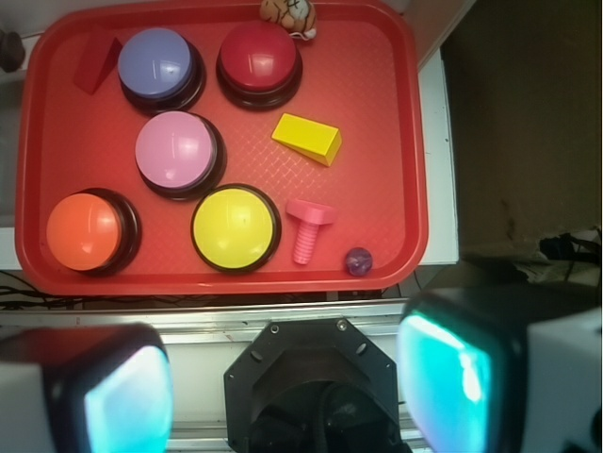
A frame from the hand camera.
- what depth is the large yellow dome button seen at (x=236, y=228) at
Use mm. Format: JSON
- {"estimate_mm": 276}
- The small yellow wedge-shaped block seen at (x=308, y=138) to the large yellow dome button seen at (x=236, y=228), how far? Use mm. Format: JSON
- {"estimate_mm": 109}
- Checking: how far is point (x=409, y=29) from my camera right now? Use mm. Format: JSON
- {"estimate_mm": 300}
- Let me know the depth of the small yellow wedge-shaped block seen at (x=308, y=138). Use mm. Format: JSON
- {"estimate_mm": 294}
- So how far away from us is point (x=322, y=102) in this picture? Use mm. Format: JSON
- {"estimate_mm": 310}
